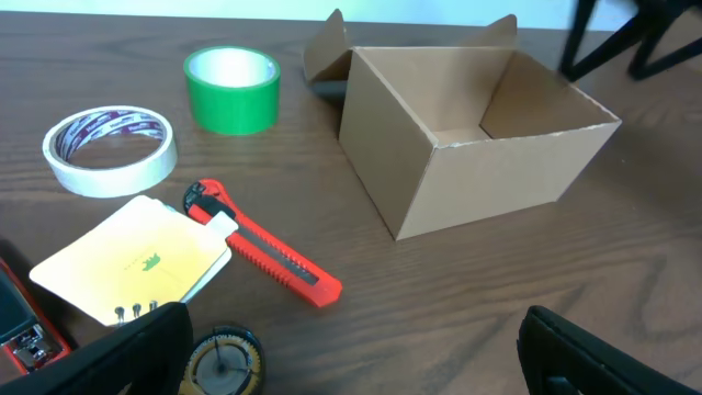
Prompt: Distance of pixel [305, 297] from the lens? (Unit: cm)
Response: Pixel [305, 297] sits about 25.5 centimetres away.

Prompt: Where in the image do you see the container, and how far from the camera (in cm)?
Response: [482, 165], 27.2 centimetres

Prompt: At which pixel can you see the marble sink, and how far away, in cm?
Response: I can't tell, because I don't see any marble sink.

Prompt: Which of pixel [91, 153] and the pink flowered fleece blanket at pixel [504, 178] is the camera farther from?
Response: I don't see the pink flowered fleece blanket anywhere in the frame.

